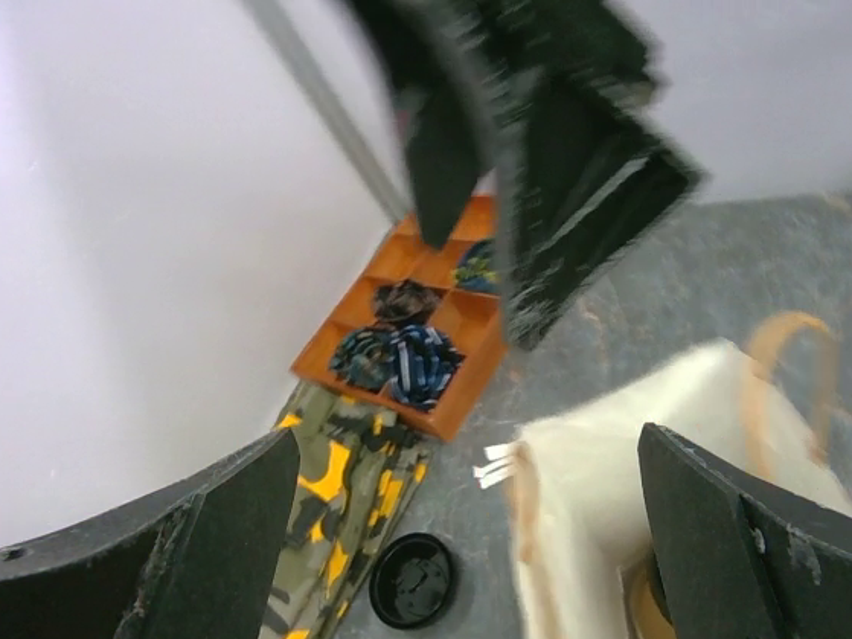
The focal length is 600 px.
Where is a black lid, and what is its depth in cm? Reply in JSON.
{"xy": [412, 578], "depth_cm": 57.9}
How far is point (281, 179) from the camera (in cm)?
81.4
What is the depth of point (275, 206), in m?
0.81
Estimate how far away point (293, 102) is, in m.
0.82
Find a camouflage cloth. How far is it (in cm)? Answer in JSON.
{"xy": [361, 461], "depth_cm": 65.2}
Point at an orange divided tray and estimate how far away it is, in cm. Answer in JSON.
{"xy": [467, 316], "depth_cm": 76.5}
